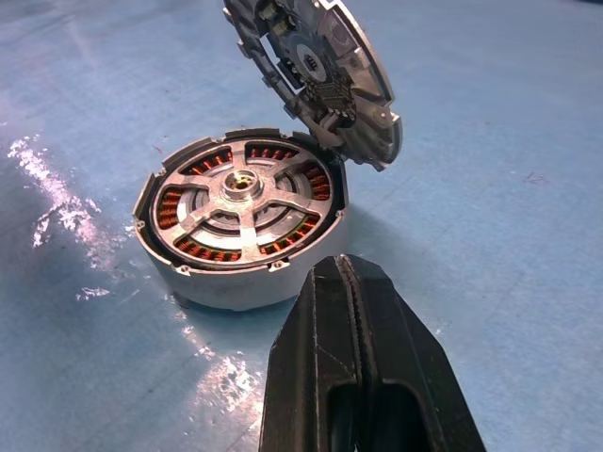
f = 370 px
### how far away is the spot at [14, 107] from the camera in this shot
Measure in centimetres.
Its depth is about 33.3cm.

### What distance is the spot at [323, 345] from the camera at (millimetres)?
The camera is 65mm from the spot at [323, 345].

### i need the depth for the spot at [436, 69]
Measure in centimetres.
31.4cm.

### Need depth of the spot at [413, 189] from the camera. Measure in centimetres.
It's 21.9cm away.

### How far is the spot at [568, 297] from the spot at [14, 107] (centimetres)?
43.4cm

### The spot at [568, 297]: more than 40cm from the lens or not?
no

